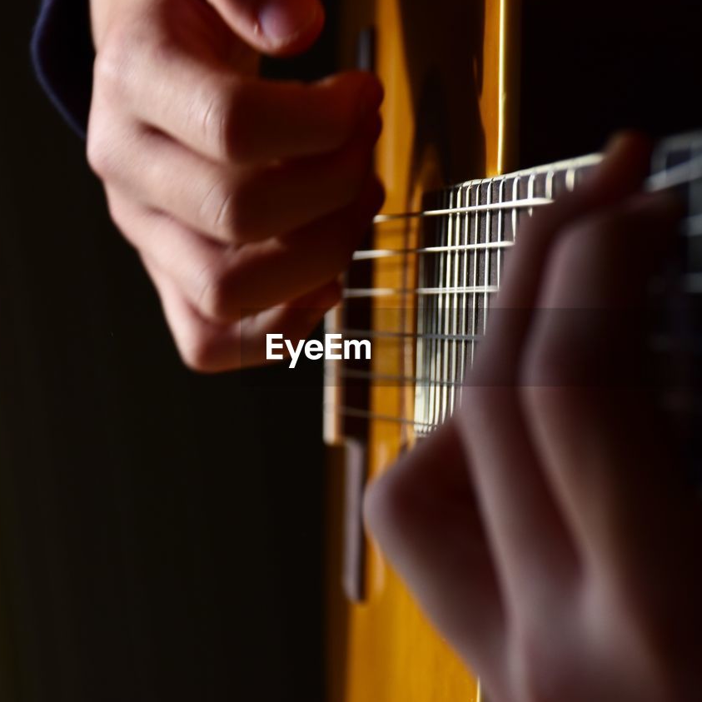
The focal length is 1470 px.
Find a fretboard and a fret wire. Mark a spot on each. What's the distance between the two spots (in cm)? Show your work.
Fretboard: pixel (495, 227), depth ~ 29.7 cm
Fret wire: pixel (465, 298), depth ~ 31.3 cm
Difference in the image plane ~ 1.5 cm
Depth difference = 31.3 - 29.7 = 1.6 cm
Straight-line distance = sqrt(difference in the image plane**2 + depth difference**2) = sqrt(1.5**2 + 1.6**2) = 2.2 cm
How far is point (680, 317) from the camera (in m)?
0.222
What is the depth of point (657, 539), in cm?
20.1
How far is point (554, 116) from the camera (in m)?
0.317
